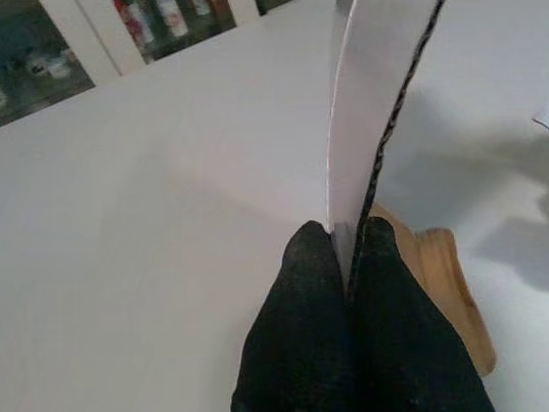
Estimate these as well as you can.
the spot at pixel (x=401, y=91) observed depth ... 62 mm.
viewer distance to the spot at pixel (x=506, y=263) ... 200 mm.
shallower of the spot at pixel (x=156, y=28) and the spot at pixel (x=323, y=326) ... The spot at pixel (x=323, y=326).
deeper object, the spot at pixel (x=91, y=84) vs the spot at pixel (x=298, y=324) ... The spot at pixel (x=91, y=84).
